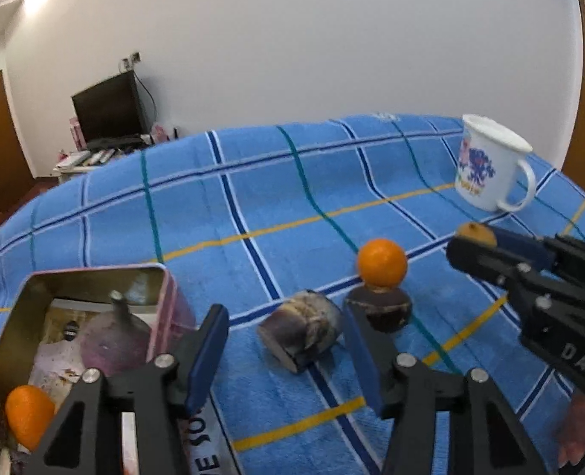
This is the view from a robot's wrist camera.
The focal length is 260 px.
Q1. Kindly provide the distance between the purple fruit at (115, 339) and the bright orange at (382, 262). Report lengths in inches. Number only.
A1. 6.4

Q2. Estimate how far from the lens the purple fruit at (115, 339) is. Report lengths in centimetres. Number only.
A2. 10.1

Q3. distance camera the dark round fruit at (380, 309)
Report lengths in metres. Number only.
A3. 0.132

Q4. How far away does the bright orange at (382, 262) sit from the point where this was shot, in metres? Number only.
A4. 0.162

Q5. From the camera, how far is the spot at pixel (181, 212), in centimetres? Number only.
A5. 23.1

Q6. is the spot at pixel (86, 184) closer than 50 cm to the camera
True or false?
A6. true

